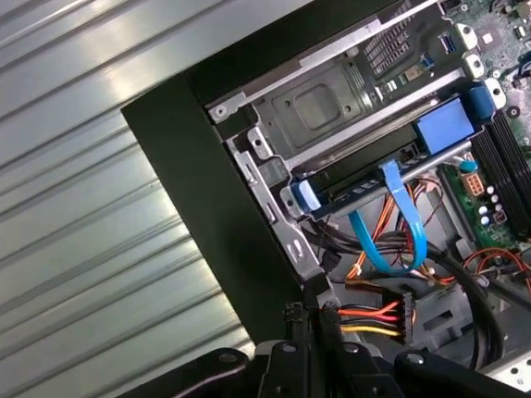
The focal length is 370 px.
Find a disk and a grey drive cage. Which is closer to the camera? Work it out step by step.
Disk: at (360, 181), depth ~ 20.2 cm
Grey drive cage: at (313, 112), depth ~ 34.7 cm
Depths: 20.2 < 34.7
Closer to the camera: disk
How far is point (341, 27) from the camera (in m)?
0.174
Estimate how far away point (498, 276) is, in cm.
33.1
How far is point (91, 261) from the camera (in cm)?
35.5
